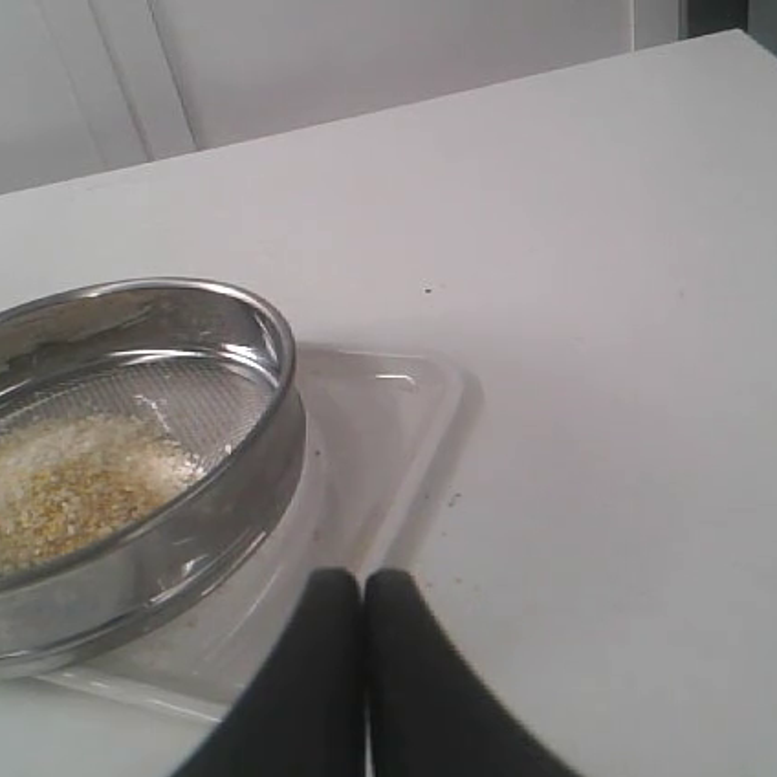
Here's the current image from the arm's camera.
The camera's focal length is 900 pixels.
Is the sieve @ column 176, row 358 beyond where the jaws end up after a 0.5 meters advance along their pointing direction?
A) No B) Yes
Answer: A)
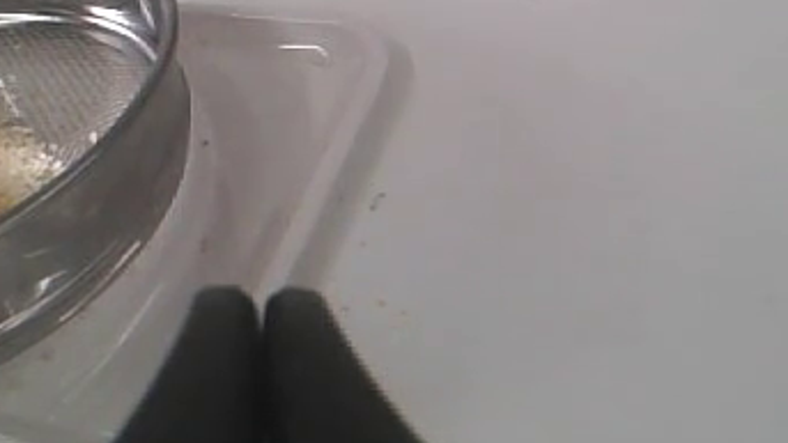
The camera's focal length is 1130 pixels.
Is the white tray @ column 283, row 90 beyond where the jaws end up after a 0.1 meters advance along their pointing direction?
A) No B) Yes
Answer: B)
